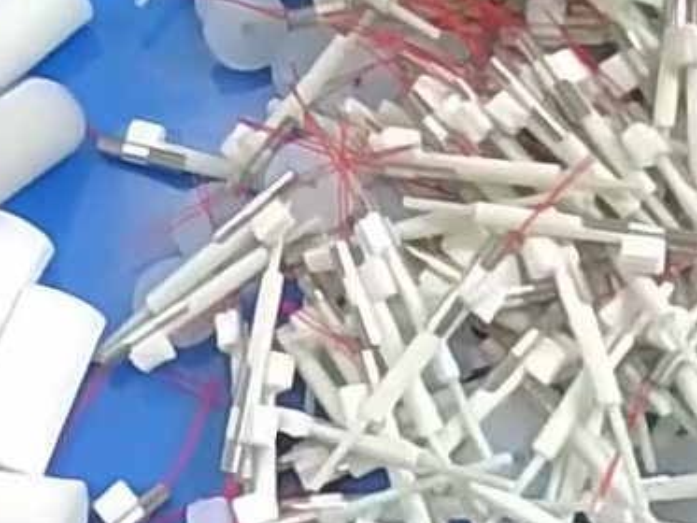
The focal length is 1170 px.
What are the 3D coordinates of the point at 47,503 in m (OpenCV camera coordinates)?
(-0.063, 0.051, 0.242)

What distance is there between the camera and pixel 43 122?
27.5 cm

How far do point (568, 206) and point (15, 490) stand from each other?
131 millimetres

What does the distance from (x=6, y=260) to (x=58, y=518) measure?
62 mm

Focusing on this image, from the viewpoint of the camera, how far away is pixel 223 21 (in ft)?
0.970

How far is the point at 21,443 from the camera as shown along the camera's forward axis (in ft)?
0.818

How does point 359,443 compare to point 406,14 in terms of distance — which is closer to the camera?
point 359,443

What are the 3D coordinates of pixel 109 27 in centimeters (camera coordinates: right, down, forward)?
(-6.3, -6.2, 30.6)

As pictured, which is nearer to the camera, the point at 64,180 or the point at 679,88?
the point at 679,88

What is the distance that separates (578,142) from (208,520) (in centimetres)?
11.1

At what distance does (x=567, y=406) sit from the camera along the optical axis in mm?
242

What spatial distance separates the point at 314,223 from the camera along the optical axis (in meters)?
0.263

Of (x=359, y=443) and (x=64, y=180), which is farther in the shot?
(x=64, y=180)

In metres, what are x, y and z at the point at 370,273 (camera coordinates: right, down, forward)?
(0.005, 0.003, 0.249)

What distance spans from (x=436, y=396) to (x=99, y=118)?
0.115m

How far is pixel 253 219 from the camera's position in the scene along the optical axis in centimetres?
25.9

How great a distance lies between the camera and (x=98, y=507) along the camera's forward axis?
0.824 feet

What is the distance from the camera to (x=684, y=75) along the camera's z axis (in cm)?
25.8

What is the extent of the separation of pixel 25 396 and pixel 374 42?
11.4cm

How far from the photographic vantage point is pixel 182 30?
30.9 centimetres

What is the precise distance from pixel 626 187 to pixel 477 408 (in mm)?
56
